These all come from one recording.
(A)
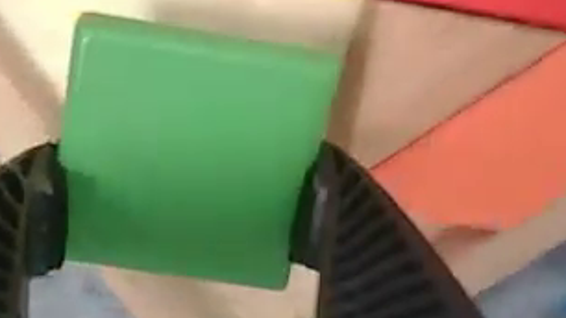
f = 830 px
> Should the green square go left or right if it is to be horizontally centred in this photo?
Right.
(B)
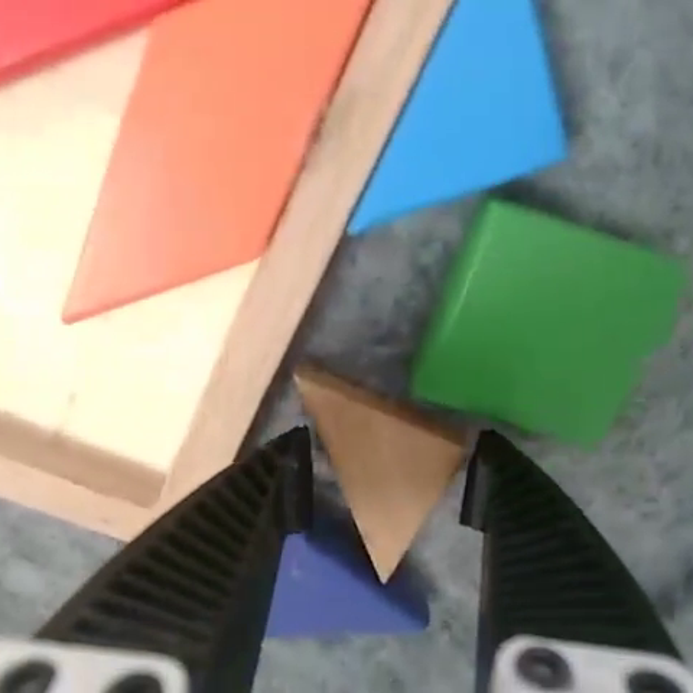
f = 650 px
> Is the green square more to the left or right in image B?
Right.
